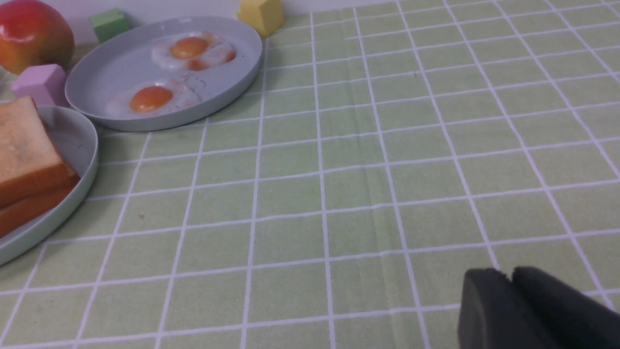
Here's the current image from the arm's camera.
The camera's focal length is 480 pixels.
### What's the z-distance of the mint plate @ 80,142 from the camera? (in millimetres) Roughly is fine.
406 millimetres

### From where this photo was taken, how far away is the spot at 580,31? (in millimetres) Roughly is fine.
436 millimetres

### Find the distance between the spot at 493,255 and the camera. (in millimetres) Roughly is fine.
274 millimetres

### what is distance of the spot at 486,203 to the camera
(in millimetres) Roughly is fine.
304 millimetres

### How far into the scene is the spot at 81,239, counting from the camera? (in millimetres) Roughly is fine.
331 millimetres

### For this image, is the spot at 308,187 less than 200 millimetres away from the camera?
No

